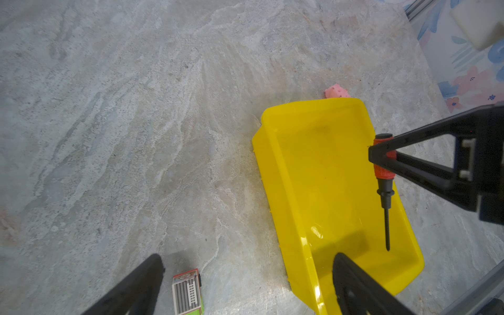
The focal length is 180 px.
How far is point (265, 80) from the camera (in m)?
0.324
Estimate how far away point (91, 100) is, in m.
0.229
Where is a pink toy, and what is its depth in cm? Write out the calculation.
Pixel: (335, 91)
Edge pixels: (325, 91), (347, 90)
Span in pixels = √((347 − 325)² + (91 − 90)²) = 22 px
Real span ≈ 4.0 cm
Depth = focal length × real span / span in pixels = 180 × 4.0 / 22 = 32.7 cm
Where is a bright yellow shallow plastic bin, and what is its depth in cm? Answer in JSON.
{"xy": [312, 140], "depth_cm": 31.7}
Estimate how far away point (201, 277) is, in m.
0.220
